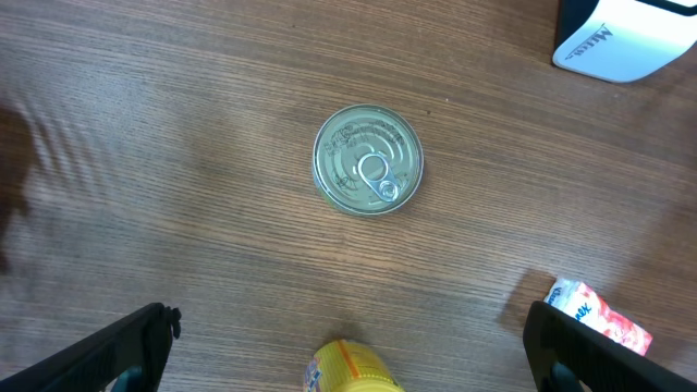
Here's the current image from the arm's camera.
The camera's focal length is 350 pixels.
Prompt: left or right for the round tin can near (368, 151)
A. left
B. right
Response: B

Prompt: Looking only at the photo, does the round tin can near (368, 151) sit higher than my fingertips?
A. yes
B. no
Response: A

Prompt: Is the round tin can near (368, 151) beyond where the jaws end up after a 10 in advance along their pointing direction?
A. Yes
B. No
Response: B

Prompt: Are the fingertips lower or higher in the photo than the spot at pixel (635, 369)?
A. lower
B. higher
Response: B

